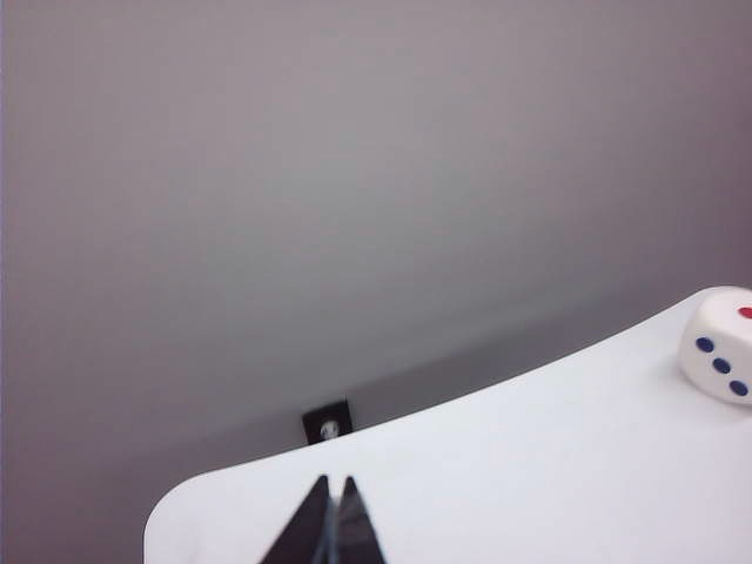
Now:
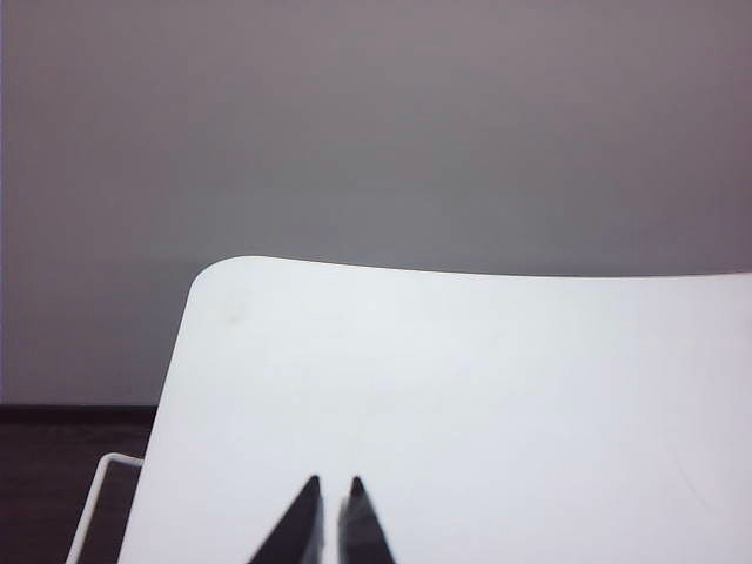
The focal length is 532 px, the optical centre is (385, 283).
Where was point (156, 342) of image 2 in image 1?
[131, 536]
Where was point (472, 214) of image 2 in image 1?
[392, 321]
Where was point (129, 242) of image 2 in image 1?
[77, 456]
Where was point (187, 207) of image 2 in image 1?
[123, 406]
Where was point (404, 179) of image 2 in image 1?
[320, 314]
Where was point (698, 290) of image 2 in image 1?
[589, 368]
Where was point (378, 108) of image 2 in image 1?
[276, 266]
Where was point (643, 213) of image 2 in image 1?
[537, 271]
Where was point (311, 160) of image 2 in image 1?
[229, 327]
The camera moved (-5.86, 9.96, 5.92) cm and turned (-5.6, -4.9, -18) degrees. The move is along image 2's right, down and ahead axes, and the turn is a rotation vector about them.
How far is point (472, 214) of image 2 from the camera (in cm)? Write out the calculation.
Same point in image 1: (392, 321)
Lens distortion: small
Without the rotation = (392, 321) rotated by (5.6, 4.9, 18) degrees = (433, 277)
Parallax in y = 277 - 214 = 63 px
Pixels from centre = 277 - 283 = -6 px
Depth = (focal length × move down - pixels from centre × move ahead) / parallax = (532 × 9.96 - (-6) × 5.92) / 63 = (5298.72 - (-35.52)) / 63 = 5334.24 / 63 = 84.7 cm
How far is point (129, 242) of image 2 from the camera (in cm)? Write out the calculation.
Same point in image 1: (77, 456)
Lens distortion: small
Without the rotation = (77, 456) rotated by (5.6, 4.9, 18) degrees = (112, 305)
Parallax in y = 305 - 242 = 63 px
Pixels from centre = 305 - 283 = 22 px
Depth = (focal length × move down - pixels from centre × move ahead) / parallax = (532 × 9.96 - 22 × 5.92) / 63 = (5298.72 - 130.24) / 63 = 5168.48 / 63 = 82.0 cm
